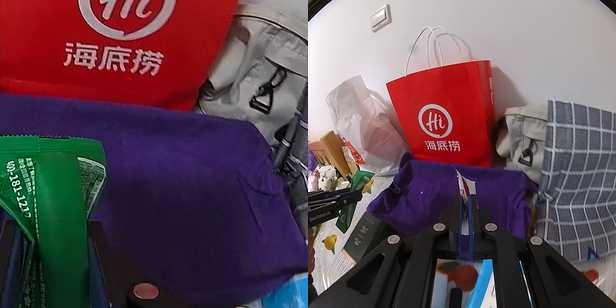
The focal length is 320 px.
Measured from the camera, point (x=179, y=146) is 37.3 cm away.
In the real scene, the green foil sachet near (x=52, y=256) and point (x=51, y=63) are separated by 23.3 cm, point to point.
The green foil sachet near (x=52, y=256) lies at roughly 9.6 cm from the camera.
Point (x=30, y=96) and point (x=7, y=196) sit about 22.4 cm from each other.
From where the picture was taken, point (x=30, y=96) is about 30.4 cm away.
